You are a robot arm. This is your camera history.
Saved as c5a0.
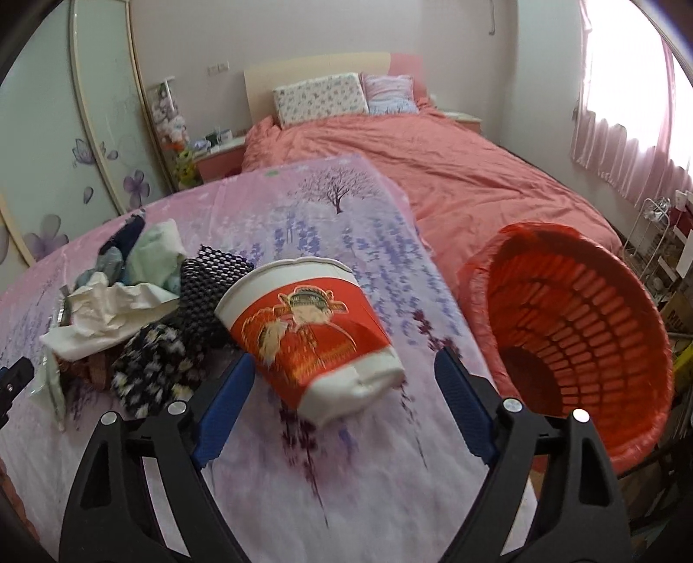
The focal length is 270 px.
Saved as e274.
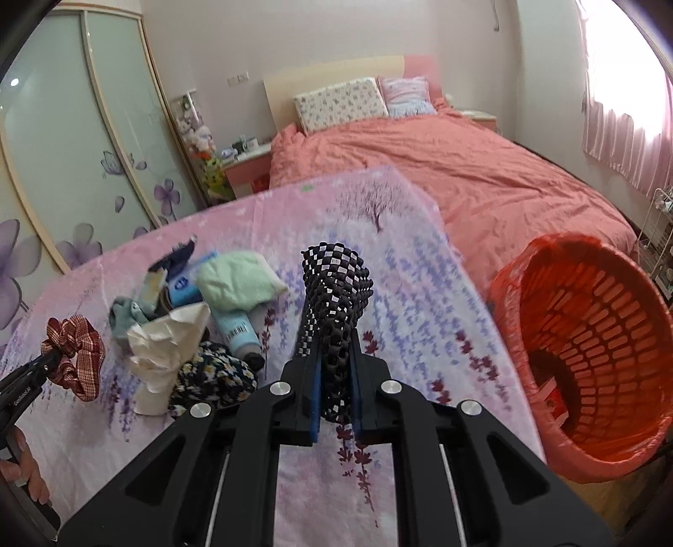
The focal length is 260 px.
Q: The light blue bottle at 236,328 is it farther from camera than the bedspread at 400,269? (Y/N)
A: N
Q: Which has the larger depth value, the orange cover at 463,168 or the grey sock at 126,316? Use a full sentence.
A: Seen from the camera, of the orange cover at 463,168 and the grey sock at 126,316 the further one is the orange cover.
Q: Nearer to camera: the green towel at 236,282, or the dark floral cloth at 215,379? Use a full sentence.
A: Checking the green towel at 236,282 against the dark floral cloth at 215,379, the one with less depth is the dark floral cloth.
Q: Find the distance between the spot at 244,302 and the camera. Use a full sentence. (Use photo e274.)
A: From the look of it, the spot at 244,302 is 20 centimeters from the camera.
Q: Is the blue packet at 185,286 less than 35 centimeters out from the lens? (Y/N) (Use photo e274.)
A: Y
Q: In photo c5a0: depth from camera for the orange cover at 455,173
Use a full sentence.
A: In camera coordinates, the orange cover at 455,173 has a depth of 92 centimeters.
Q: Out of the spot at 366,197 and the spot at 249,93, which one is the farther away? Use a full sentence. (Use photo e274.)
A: Looking at the spot at 366,197 and the spot at 249,93, the one further back is the spot at 249,93.
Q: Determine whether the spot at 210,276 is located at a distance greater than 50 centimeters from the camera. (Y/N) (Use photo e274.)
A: N
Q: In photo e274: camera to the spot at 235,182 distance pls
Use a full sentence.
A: Looking through the camera, the spot at 235,182 is about 182 centimeters away.
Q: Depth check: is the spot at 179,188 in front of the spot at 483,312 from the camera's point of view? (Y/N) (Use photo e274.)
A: N
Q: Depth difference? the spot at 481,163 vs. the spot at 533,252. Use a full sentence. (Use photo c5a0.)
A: Along the depth axis, the spot at 481,163 lies beyond the spot at 533,252 by 75 centimeters.
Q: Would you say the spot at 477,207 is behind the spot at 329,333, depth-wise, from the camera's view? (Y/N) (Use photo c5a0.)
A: Y
